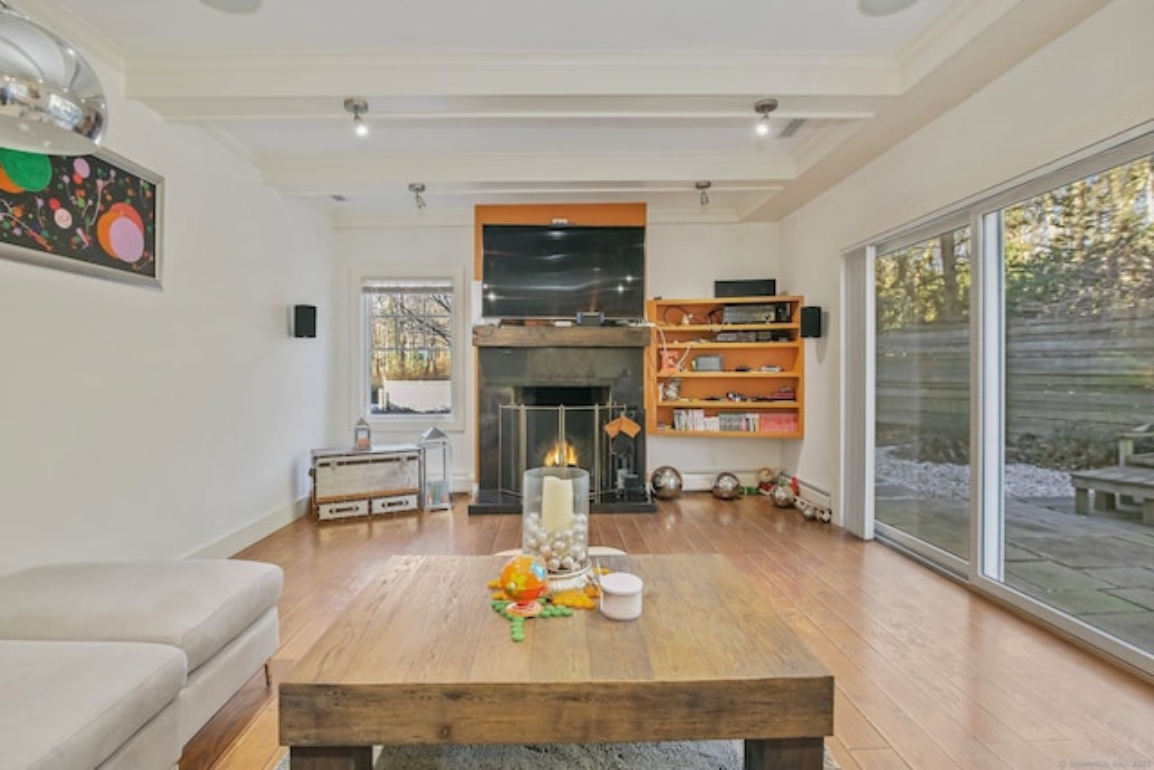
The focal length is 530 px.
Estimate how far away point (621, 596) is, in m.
1.48
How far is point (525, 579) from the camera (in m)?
1.58
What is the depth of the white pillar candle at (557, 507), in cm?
171.9
